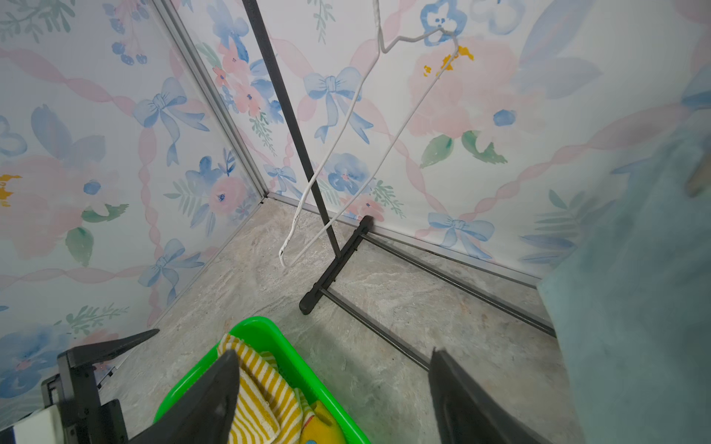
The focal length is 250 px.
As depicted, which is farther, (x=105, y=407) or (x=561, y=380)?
(x=561, y=380)

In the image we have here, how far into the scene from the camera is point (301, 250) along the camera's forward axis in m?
0.741

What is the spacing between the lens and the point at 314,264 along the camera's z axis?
0.701 metres

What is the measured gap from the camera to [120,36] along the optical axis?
0.524 metres

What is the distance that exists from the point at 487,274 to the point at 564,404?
9.63 inches

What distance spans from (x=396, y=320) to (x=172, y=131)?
72.3cm

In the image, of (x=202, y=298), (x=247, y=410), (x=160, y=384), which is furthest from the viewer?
(x=202, y=298)

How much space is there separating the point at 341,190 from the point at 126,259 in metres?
0.592

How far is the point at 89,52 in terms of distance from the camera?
0.493 metres

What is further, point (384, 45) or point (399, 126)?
point (399, 126)

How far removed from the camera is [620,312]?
285 millimetres

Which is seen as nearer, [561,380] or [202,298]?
[561,380]

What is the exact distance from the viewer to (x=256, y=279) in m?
0.708

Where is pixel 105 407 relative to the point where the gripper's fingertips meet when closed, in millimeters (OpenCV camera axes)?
(-281, 156, 202)

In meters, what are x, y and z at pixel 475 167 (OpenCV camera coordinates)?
(0.263, -0.100, 0.481)

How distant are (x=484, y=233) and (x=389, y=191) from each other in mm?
240

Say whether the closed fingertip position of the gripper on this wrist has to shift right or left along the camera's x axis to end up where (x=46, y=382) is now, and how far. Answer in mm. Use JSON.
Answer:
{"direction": "left", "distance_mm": 312}

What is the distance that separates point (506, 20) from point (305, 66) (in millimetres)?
356

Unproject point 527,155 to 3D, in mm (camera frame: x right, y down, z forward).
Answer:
(318, -106, 421)

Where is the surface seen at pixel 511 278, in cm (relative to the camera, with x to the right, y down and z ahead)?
(39.8, 12.2, 57.6)

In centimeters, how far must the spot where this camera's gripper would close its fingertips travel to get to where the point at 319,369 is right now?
49.9

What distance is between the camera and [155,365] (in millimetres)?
610

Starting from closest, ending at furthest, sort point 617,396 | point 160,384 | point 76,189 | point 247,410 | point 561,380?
1. point 617,396
2. point 247,410
3. point 561,380
4. point 76,189
5. point 160,384

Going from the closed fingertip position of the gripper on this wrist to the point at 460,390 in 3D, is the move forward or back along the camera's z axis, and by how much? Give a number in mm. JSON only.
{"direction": "back", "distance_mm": 23}

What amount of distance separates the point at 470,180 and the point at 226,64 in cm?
63.6

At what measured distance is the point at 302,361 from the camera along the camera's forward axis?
452mm

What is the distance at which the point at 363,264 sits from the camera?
67.1 cm
